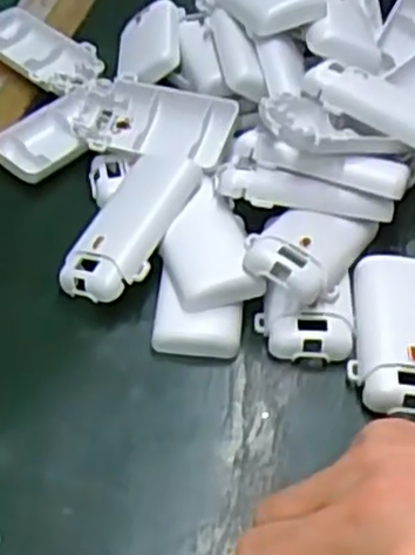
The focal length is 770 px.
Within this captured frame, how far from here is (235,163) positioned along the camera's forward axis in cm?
43.9

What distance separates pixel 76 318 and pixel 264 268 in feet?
0.33

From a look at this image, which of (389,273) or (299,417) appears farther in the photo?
(389,273)

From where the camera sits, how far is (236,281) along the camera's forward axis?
1.244 ft

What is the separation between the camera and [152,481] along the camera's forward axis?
0.33 meters

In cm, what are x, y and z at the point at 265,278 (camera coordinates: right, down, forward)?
(2.8, 0.1, 37.8)

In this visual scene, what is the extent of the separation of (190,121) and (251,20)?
0.240ft

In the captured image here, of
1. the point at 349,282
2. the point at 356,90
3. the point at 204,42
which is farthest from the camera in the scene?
the point at 204,42

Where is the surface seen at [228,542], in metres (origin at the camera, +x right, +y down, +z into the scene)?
(0.009, 0.111, 0.313)

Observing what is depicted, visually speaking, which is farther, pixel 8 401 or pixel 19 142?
pixel 19 142

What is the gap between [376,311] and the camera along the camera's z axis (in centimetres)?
40.3

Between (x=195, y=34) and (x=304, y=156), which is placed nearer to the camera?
(x=304, y=156)

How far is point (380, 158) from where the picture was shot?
429mm

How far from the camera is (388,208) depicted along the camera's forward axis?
414 mm

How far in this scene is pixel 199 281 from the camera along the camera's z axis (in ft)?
1.25

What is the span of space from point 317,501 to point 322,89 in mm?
266

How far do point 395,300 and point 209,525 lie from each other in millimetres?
158

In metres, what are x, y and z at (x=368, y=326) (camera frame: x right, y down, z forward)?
(0.081, 0.026, 0.399)

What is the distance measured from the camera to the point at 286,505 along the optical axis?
23.7cm

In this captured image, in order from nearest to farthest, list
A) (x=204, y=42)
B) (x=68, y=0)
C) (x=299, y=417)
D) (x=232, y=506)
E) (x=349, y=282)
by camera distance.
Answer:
(x=232, y=506) < (x=299, y=417) < (x=349, y=282) < (x=204, y=42) < (x=68, y=0)

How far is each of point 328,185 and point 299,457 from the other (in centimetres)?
14.8

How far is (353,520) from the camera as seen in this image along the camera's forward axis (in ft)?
0.69

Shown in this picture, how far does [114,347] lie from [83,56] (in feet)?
0.80
